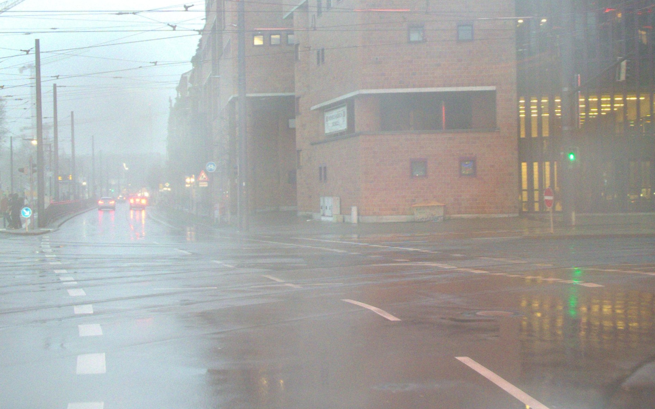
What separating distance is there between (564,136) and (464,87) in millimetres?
5398

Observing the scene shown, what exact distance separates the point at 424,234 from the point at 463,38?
32.0ft

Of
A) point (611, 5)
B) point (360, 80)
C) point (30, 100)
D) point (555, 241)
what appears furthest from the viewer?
point (360, 80)

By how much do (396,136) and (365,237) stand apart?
17.0ft

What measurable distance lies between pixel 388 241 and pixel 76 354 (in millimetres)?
48055

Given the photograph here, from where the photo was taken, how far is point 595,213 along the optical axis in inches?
2246

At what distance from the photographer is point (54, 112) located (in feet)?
164

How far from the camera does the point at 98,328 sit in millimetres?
13822

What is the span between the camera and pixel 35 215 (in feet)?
163

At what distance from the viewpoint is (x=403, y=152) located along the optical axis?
58961 mm

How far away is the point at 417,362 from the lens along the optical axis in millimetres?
58908

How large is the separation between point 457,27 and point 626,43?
8147 mm

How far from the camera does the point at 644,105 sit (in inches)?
2468

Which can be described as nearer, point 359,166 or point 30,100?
point 30,100

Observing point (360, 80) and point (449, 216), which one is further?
point (360, 80)

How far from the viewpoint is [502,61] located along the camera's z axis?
58.4 m

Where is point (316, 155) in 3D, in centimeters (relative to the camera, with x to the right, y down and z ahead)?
(-66, -301, 7408)

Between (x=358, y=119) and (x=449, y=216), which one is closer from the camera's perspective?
(x=449, y=216)

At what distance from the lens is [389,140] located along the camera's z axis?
194ft

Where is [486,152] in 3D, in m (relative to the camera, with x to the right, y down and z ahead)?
(7.82, -2.54, 58.62)

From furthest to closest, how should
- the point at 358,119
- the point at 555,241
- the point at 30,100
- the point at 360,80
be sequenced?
the point at 358,119 → the point at 360,80 → the point at 30,100 → the point at 555,241

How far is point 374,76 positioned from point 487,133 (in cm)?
623

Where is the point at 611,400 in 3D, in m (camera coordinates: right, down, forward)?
(2.08, 1.43, 8.78)
